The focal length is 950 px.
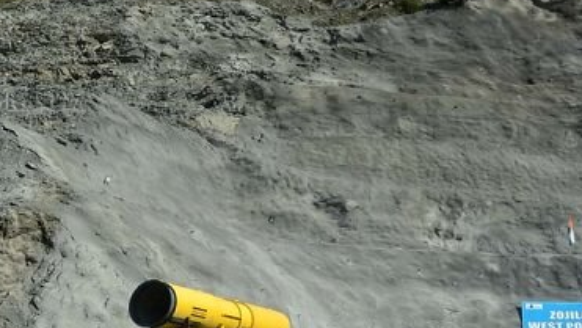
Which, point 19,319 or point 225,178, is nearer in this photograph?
point 19,319

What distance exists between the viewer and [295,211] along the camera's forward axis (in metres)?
35.8

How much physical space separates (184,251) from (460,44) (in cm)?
1975

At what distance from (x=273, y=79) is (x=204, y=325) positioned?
61.4 ft

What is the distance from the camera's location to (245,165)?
37.2 meters

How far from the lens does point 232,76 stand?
40.9 meters

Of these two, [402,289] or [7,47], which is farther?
[7,47]

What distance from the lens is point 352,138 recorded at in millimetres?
38844

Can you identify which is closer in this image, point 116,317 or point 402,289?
point 116,317

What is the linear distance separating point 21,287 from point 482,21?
27.8 meters

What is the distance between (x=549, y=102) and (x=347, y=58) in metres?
9.26

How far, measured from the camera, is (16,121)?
3381 centimetres

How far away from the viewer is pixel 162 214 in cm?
3225

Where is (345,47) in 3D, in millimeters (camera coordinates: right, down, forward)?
(2544, -5333, 43879)

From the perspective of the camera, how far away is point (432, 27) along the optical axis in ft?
148

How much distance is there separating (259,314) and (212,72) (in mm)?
17412

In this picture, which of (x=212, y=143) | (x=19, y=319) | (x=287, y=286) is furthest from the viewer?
(x=212, y=143)

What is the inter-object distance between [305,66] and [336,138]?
517 centimetres

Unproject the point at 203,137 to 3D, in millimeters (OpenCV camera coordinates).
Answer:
(-3456, -1043, 37833)

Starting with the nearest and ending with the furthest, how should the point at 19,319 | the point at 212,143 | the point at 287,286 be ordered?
1. the point at 19,319
2. the point at 287,286
3. the point at 212,143

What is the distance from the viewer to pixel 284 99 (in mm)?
40057

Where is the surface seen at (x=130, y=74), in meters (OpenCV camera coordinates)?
(-6.61, -3.69, 39.95)

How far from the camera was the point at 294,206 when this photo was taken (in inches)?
1417
